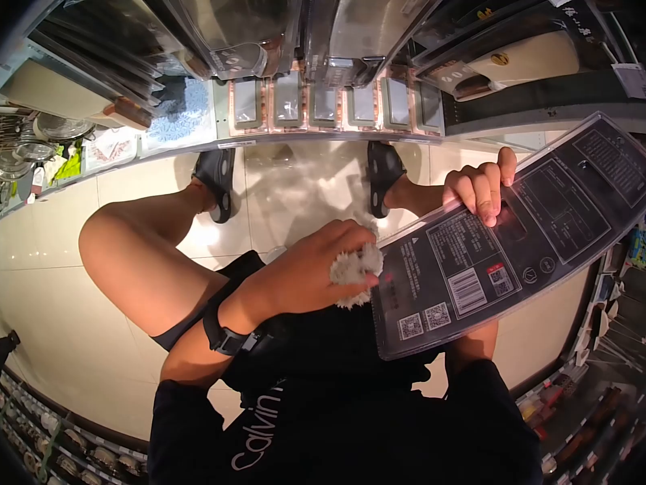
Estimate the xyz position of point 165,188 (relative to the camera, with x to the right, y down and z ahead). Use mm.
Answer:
(-493, -167, 652)

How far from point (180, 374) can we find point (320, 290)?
0.694 ft

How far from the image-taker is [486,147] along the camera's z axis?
0.681m

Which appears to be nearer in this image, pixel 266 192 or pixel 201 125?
pixel 201 125

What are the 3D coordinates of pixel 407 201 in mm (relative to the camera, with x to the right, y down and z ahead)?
(230, -111, 643)

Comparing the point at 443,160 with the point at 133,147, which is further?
the point at 443,160

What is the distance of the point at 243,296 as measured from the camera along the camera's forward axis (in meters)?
0.243

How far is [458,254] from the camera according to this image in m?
0.205

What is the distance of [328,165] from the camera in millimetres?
724

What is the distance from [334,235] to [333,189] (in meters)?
0.514

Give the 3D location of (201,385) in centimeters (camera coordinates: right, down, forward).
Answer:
(-16.4, 19.2, 26.6)

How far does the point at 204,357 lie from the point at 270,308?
0.116 meters

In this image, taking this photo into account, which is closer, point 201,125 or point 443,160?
point 201,125

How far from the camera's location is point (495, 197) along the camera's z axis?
192mm

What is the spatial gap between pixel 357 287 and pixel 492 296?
124 mm

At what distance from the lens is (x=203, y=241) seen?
2.300ft

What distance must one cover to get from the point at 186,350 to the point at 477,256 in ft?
1.097

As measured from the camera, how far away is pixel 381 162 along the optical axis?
646mm

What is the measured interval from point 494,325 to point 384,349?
207mm

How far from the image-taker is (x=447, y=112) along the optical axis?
732 mm

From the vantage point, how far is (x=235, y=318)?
0.239m
